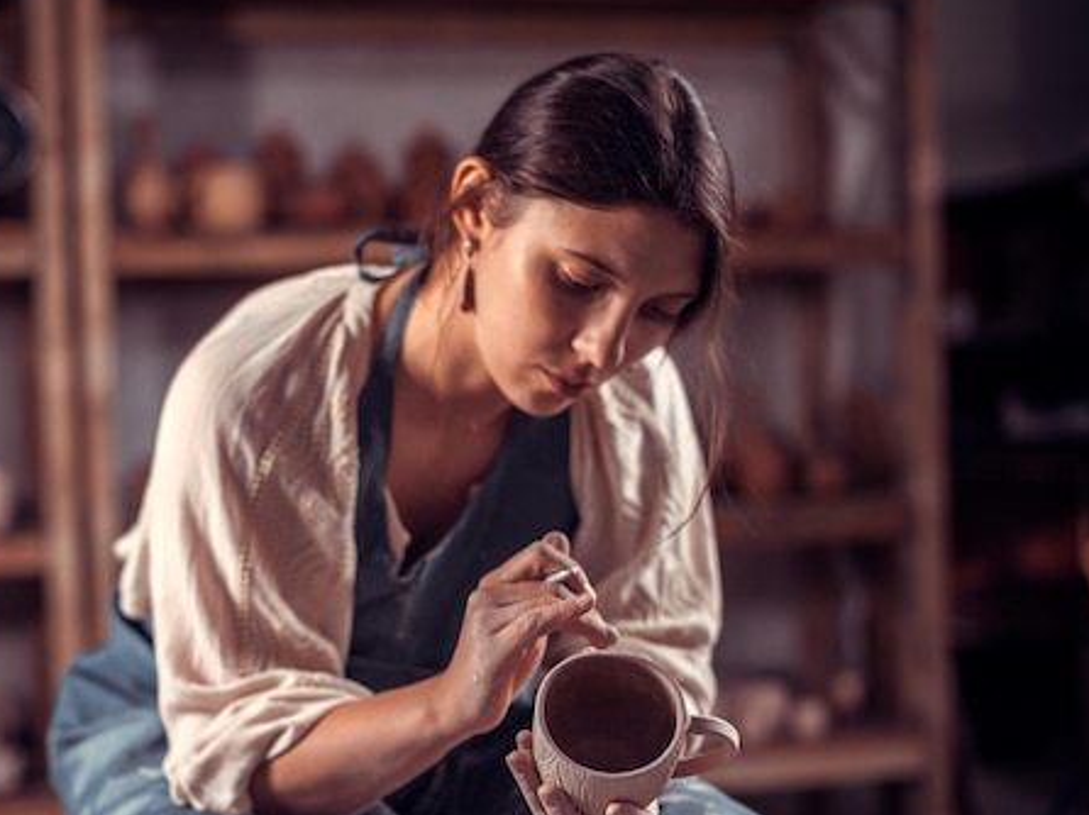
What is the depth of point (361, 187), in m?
3.305
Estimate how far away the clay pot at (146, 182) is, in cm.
322.3
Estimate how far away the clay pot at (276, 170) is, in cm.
331.6
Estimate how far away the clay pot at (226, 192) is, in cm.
320.1
